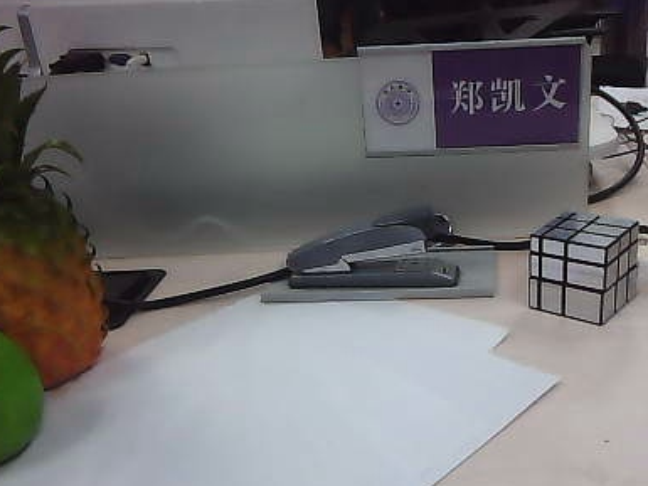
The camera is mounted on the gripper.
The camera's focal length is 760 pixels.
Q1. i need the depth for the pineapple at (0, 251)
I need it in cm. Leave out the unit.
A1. 46.7

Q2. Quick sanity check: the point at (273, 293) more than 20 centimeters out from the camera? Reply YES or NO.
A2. YES

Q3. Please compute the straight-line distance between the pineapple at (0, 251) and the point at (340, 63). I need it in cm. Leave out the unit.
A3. 29.9

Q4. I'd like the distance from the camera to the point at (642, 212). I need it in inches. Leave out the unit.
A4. 27.0

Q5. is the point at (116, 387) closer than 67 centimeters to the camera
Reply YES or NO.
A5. YES

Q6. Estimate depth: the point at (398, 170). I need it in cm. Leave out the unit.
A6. 65.7

